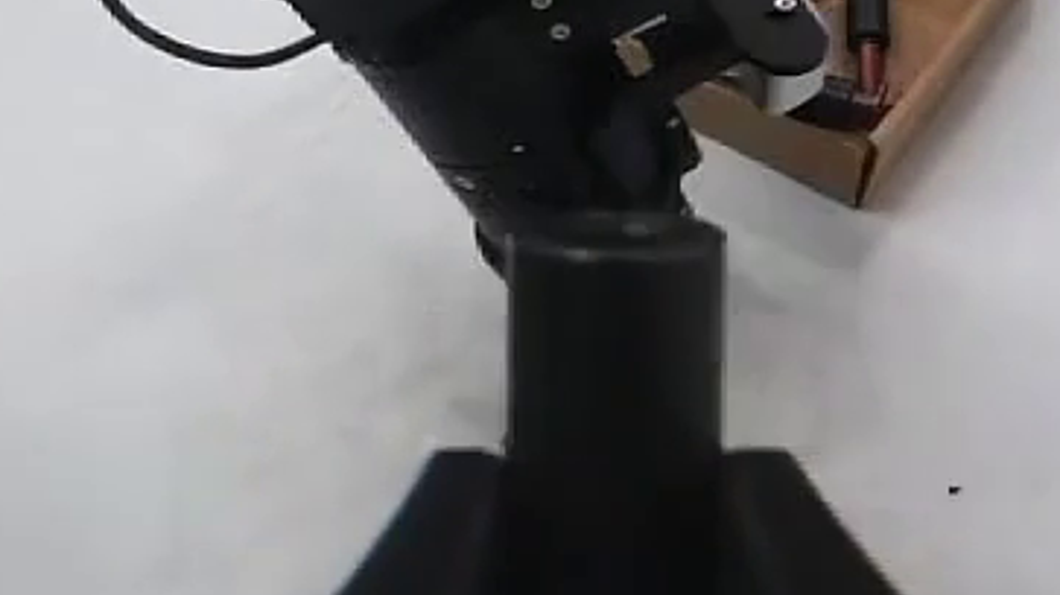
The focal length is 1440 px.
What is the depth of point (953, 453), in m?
0.483
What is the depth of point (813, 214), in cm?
54.7
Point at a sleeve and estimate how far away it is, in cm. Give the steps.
Location: (611, 401)
Edge pixels: (505, 437), (718, 444)
Size in the image = sqrt((718 - 505)**2 + (444 - 437)**2) = 213 px
Actual size ~ 1.7 cm
Distance from the camera = focal length * actual size / size in the image = 1440 * 1.7 / 213 = 11.5 cm
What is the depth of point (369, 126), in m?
0.584
